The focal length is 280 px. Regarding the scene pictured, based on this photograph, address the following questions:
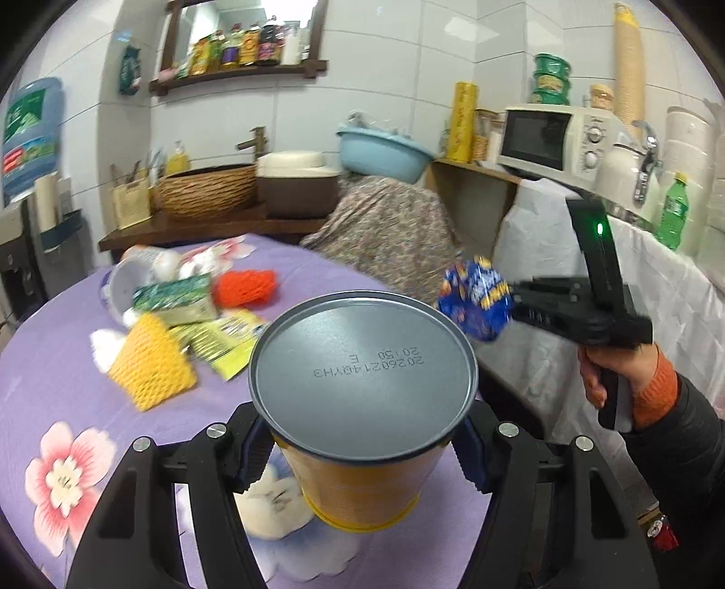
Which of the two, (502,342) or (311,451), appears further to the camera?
(502,342)

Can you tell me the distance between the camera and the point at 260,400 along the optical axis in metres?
0.075

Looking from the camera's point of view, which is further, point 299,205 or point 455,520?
point 299,205

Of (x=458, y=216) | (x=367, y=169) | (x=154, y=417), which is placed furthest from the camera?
(x=458, y=216)

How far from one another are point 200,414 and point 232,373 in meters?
0.056

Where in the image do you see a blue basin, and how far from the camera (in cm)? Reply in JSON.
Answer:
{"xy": [383, 152], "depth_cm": 74.6}

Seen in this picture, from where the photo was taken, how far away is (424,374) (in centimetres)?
8.1

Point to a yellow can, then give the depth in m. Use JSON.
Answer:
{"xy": [363, 399], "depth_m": 0.075}

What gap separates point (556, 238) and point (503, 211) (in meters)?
0.468

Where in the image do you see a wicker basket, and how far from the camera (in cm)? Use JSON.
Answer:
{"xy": [207, 189], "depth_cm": 65.0}

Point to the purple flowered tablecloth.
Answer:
(54,362)

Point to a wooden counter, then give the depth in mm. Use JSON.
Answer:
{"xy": [194, 227], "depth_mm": 660}

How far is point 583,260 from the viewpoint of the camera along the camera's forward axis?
1.474 ft

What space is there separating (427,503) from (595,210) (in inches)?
9.39

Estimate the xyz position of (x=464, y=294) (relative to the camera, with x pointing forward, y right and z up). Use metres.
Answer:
(0.230, 0.086, 0.008)

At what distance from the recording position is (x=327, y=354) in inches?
3.47

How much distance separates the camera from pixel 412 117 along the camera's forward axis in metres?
1.016

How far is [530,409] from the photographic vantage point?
437 millimetres

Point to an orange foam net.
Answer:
(244, 284)

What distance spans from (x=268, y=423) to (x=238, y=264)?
0.412 meters

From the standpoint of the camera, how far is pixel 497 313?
7.93 inches

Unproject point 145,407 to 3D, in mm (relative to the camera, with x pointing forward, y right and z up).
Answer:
(190, -208, -98)

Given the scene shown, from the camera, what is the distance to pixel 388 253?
833 millimetres
